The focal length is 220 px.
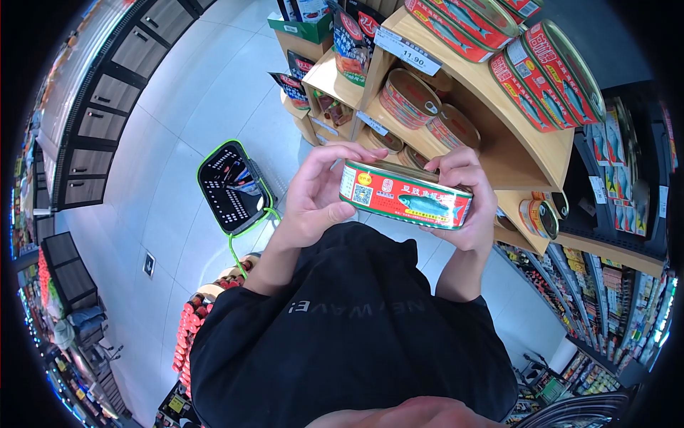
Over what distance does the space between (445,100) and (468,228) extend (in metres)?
0.440

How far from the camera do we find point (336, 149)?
0.202m

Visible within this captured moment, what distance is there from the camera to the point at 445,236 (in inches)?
8.76

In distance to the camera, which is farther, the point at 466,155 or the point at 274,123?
the point at 274,123

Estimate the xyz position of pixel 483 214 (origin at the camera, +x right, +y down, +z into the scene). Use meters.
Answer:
(0.142, -0.009, 0.199)

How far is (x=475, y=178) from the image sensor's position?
178 mm

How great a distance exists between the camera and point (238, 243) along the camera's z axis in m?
1.672

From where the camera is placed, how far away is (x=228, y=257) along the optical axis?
5.294ft

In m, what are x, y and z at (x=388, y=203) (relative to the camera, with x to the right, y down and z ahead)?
(0.038, -0.018, 0.201)

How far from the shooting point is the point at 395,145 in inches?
31.89

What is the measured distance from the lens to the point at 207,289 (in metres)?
0.956

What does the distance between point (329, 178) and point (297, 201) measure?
0.159 ft

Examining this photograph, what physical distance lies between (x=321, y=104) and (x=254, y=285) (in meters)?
0.672

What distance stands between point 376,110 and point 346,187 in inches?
16.37

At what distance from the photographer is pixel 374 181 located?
196 mm

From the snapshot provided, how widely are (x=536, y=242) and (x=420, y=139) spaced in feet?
1.619

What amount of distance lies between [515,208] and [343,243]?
50.4cm

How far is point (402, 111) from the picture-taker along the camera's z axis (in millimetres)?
469

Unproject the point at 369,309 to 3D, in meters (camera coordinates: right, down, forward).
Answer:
(0.030, 0.123, 0.295)
